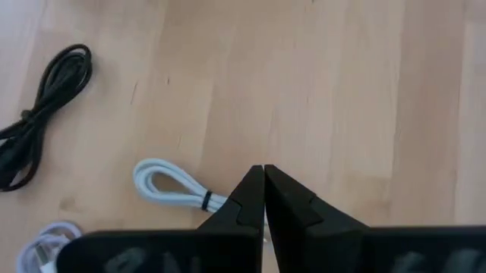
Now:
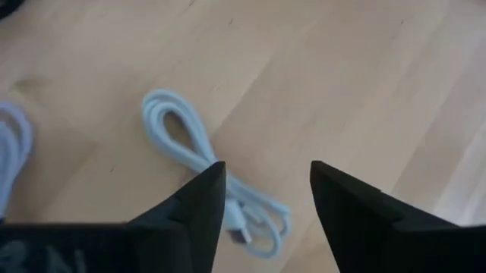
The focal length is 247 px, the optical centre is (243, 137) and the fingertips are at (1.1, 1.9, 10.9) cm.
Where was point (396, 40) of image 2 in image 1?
out of view
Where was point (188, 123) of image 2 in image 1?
[171, 174]
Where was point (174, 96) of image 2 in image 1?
[151, 161]
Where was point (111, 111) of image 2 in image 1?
[119, 193]
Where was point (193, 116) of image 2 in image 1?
[172, 168]
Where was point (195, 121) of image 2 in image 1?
[176, 170]
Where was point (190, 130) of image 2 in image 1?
[176, 179]
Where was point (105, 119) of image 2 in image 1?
[118, 200]
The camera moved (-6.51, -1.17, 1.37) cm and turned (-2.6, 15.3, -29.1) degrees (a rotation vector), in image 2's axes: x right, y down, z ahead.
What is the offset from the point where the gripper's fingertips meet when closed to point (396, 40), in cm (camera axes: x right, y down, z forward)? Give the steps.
Match in image 1: out of view, so can't triangulate
Depth by eye ≈ 18.8 cm
Right of the camera ≈ 11.8 cm
Down from the camera ≈ -7.5 cm
Offset = (right, down, depth) − fingertips = (11.8, -7.5, 18.8) − (1.1, 1.9, 10.9) = (10.7, -9.4, 7.9) cm
Is that point where the fingertips would close? no
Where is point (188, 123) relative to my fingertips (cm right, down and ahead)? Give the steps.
Match in image 1: (171, 174)
Lens distortion: small
Corrected for the turn = (171, 174) rotated by (2.6, -15.3, 29.1) degrees = (87, 105)
Disparity in x = 87 − 188 = -101 px
Pixels from centre = 87 − 243 = -156 px
Depth = (focal length × move right − pixels from centre × move ahead) / disparity = (247 × (-6.51) − (-156) × 1.37) / (-101) = (-1607.97 − (-213.72)) / (-101) = -1394.25 / (-101) = 13.8 cm
Right of the camera = (x − centre x) × depth / focal length = (188 − 243) × 13.8 / 247 = -3.1 cm
Down from the camera = (y − centre y) × depth / focal length = (123 − 137) × 13.8 / 247 = -0.8 cm
Offset = (right, down, depth) − fingertips = (-3.1, -0.8, 13.8) − (1.1, 1.9, 10.9) = (-4.2, -2.7, 2.9) cm
Is that point where the fingertips would close? no
